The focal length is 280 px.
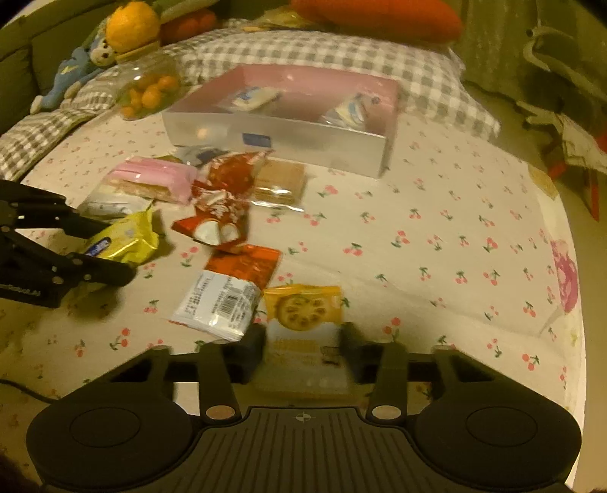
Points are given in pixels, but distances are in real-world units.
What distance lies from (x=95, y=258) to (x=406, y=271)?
0.222 meters

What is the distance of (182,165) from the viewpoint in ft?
0.781

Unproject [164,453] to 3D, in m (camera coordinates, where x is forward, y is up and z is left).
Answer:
(0.040, -0.037, 0.027)

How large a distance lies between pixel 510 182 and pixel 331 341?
0.989ft

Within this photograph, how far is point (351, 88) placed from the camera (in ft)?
1.177

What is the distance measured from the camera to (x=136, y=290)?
18.3cm

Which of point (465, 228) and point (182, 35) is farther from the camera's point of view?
point (182, 35)

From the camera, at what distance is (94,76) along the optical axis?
46.5 centimetres

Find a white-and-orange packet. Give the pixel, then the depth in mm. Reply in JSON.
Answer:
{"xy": [224, 300], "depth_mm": 168}

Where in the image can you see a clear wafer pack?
(279, 184)

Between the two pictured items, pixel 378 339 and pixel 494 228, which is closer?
pixel 378 339

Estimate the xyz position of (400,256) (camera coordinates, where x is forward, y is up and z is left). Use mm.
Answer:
(202, 4, -71)

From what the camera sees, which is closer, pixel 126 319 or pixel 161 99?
pixel 126 319

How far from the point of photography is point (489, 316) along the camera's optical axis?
0.170 meters

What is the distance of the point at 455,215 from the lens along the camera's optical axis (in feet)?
0.751

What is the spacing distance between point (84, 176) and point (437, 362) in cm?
43.5

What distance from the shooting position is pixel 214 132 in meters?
0.271

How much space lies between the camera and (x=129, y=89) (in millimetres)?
348

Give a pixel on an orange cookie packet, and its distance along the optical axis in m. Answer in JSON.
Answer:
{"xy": [304, 315], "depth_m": 0.140}

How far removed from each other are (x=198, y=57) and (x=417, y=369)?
581mm
